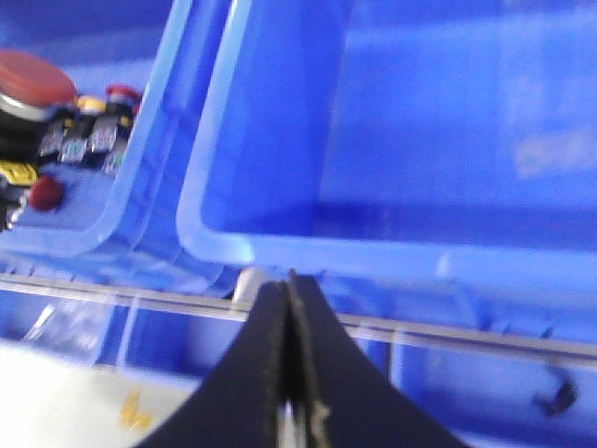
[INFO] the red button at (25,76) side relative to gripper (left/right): Left
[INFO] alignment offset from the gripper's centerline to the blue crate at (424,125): Right by 11.5 cm, down by 4.9 cm
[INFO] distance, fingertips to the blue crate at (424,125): 35.7 cm
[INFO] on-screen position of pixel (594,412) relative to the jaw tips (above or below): Below
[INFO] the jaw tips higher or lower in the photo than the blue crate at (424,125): Lower
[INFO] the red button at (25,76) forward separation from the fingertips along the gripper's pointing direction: 12.5 cm
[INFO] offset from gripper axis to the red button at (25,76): Left by 10.8 cm, up by 3.0 cm
